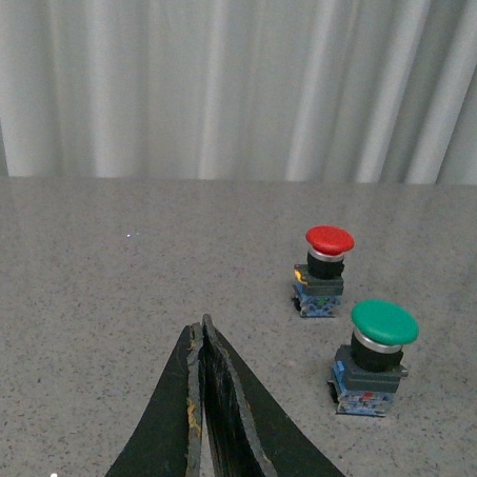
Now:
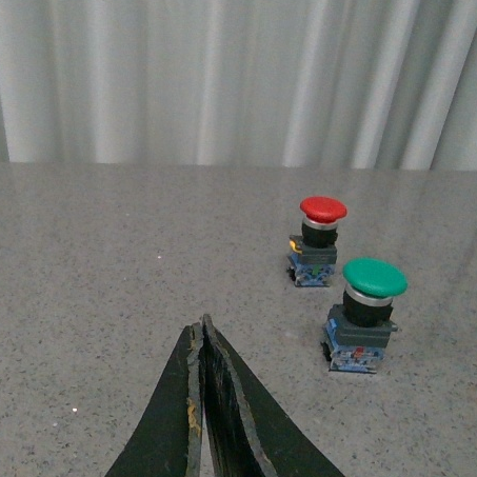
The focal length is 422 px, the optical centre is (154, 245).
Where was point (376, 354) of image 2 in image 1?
[385, 398]
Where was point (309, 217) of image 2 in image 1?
[315, 248]
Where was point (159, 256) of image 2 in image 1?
[161, 283]
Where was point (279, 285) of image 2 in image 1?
[284, 316]
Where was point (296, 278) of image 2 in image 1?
[301, 308]
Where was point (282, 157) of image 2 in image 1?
[286, 170]
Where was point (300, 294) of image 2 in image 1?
[305, 325]
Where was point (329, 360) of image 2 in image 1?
[336, 403]
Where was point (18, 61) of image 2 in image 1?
[17, 76]
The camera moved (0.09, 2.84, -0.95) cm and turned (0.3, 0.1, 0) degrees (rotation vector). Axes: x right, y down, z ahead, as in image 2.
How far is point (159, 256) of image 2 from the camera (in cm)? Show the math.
In image 1: (161, 283)
Lens distortion: small
With the camera's turn undone = (161, 283) rotated by (-0.3, -0.1, 0) degrees = (160, 285)
Parallax in y = 285 − 256 = 29 px
Pixels from centre = 285 − 245 = 40 px
Depth = (focal length × move down − pixels from centre × move ahead) / parallax = (422 × 2.84 − 40 × (-0.95)) / 29 = (1198.48 − (-38)) / 29 = 1236.48 / 29 = 42.6 cm
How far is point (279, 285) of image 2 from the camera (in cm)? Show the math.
In image 1: (284, 316)
Lens distortion: small
With the camera's turn undone = (284, 316) rotated by (-0.3, -0.1, 0) degrees = (283, 318)
Parallax in y = 318 − 285 = 33 px
Pixels from centre = 318 − 245 = 73 px
Depth = (focal length × move down − pixels from centre × move ahead) / parallax = (422 × 2.84 − 73 × (-0.95)) / 33 = (1198.48 − (-69.35)) / 33 = 1267.83 / 33 = 38.4 cm
